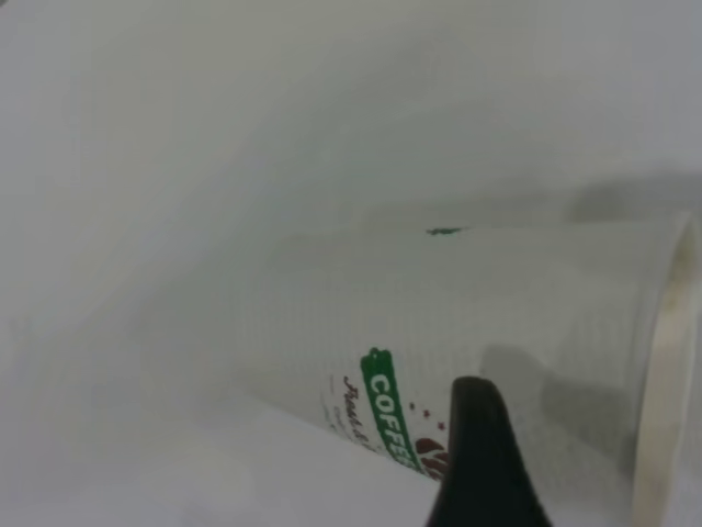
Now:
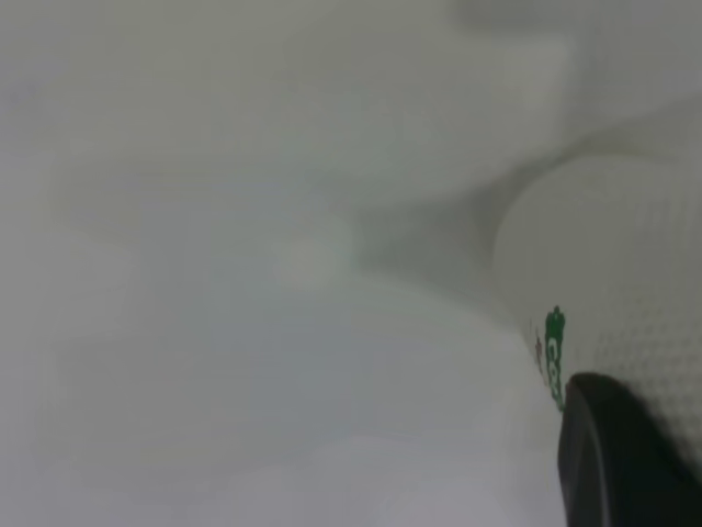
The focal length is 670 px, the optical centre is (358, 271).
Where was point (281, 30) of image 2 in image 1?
[198, 271]
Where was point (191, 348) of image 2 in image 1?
out of view
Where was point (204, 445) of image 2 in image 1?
out of view
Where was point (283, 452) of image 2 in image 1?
out of view
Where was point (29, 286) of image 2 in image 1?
out of view
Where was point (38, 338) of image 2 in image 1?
out of view
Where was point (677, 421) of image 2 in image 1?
on the gripper
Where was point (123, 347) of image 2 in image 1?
out of view
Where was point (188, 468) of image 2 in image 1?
out of view
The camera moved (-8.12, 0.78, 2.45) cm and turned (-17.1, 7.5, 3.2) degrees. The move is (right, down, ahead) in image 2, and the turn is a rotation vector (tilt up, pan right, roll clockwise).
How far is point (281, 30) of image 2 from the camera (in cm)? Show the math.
In image 1: (198, 271)
Lens distortion: small
Corrected for the turn = (198, 271) rotated by (17.1, -7.5, -3.2) degrees = (86, 73)
Parallax in x = 86 − 281 = -195 px
Pixels from centre = 86 − 358 = -272 px
Depth = (focal length × move right − pixels from centre × move ahead) ÷ parallax = (670 × (-8.12) − (-272) × 2.45) ÷ (-195) = (-5440.4 − (-666.4)) ÷ (-195) = -4774 ÷ (-195) = 24.5 cm
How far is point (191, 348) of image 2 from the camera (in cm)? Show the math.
In image 1: out of view, so can't triangulate
Depth ≈ 29.4 cm
